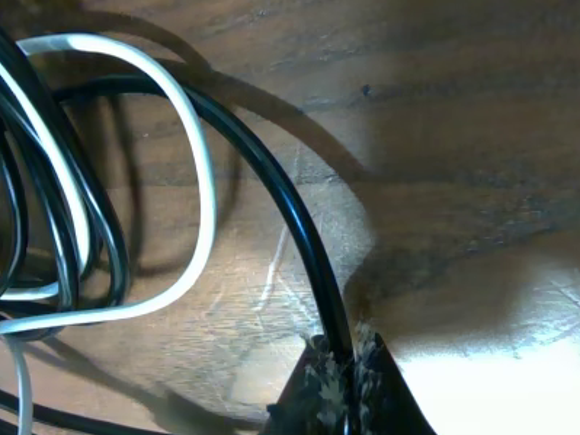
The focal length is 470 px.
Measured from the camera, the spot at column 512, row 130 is 7 cm away.
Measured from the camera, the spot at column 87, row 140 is 11 cm away.
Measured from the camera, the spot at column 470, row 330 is 9 cm away.
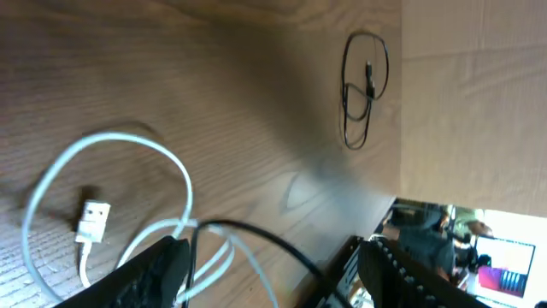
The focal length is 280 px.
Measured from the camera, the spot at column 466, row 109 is 69 cm away.
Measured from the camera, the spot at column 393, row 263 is 8 cm away.
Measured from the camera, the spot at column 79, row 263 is 18 cm away.
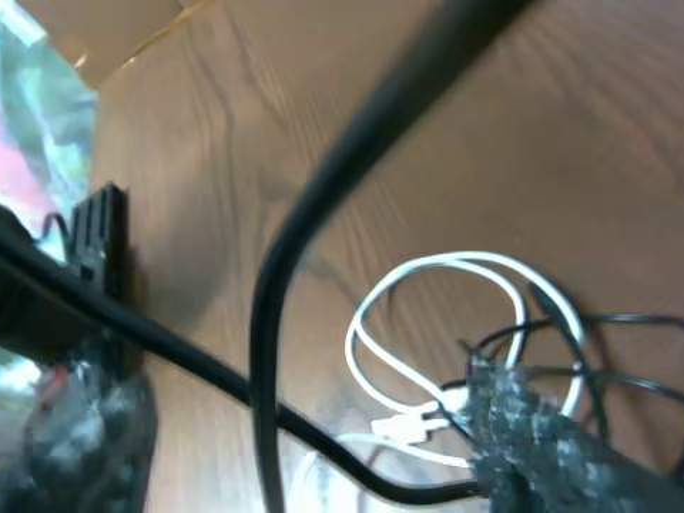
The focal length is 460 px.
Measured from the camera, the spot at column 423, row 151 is 35 cm away.
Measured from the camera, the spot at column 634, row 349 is 23 cm away.
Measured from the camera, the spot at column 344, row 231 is 34 cm away.
